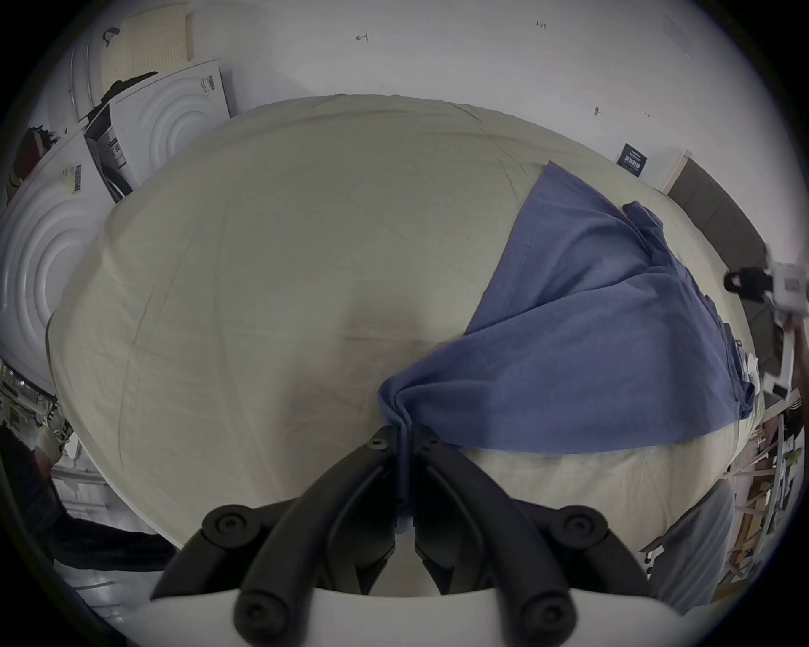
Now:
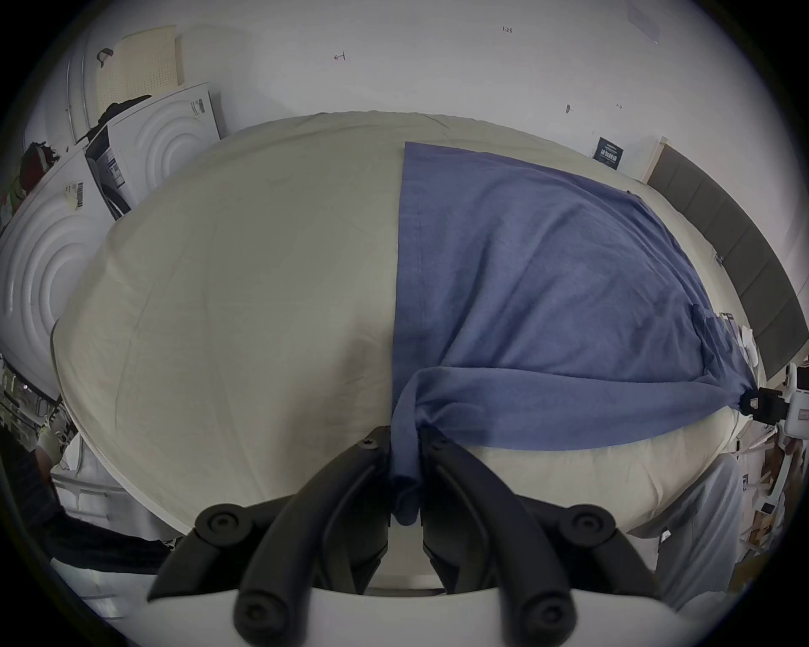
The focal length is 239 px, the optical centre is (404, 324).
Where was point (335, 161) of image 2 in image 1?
[362, 149]
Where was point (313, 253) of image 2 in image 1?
[348, 271]
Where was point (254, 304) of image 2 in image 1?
[275, 336]
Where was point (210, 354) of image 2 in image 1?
[225, 397]
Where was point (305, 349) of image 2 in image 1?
[348, 405]
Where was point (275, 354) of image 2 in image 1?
[310, 408]
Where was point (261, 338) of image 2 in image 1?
[289, 385]
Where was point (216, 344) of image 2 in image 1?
[230, 385]
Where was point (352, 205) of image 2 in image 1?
[389, 208]
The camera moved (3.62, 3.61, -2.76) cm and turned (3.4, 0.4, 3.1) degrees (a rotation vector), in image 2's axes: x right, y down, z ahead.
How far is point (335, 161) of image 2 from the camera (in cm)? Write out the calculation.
Same point in image 1: (362, 149)
Lens distortion: too large to triangulate
Estimated depth ≈ 30.7 cm
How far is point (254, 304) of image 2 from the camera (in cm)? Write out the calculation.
Same point in image 1: (275, 336)
Lens distortion: too large to triangulate
Estimated depth ≈ 16.4 cm
